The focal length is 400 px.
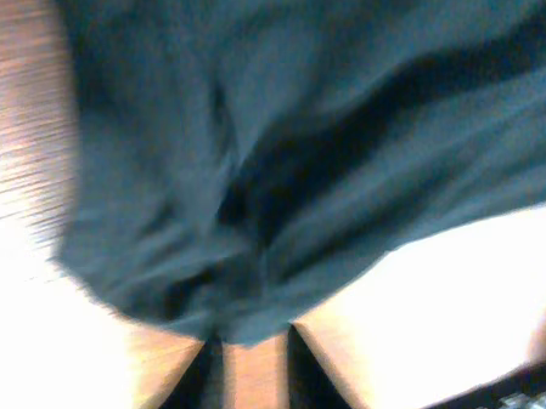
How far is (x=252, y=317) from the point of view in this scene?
0.198 meters

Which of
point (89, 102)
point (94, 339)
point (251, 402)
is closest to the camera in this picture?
point (89, 102)

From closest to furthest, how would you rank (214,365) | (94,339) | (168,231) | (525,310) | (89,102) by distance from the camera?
(214,365) → (89,102) → (168,231) → (94,339) → (525,310)

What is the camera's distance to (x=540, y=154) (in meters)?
0.193

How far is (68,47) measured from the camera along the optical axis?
0.104 meters

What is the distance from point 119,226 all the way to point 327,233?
89 mm

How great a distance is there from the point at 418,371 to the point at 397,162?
9.98 inches

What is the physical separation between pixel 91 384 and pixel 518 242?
26.5 cm

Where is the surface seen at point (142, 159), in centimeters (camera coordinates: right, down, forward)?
(-4.4, -1.5, 13.1)

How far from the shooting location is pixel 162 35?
11.1 cm

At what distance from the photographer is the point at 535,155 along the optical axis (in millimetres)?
192

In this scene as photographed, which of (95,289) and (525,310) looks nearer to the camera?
(95,289)

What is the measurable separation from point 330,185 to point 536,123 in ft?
0.333

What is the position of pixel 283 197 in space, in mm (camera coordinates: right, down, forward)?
(4, -3, 164)

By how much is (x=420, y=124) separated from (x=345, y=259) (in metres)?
0.070

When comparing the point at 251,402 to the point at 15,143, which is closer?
the point at 15,143

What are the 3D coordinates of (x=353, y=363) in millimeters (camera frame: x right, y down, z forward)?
(58, 117, 290)

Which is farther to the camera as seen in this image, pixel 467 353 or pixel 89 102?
pixel 467 353

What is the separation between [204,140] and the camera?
0.134 metres

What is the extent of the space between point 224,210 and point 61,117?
0.068 metres

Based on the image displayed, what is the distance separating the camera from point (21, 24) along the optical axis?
9.7 centimetres

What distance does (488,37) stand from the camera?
0.148m

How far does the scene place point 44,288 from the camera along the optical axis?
15.3 centimetres
